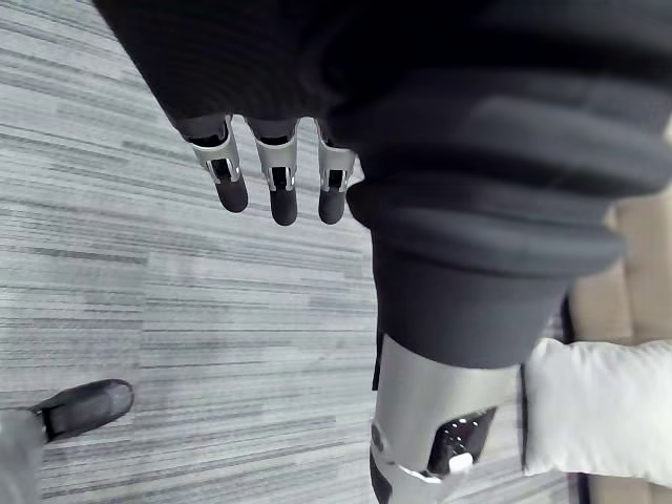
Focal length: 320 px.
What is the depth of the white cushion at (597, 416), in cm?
96.5
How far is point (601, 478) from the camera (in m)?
1.110
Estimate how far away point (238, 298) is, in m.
0.599
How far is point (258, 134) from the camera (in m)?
0.133
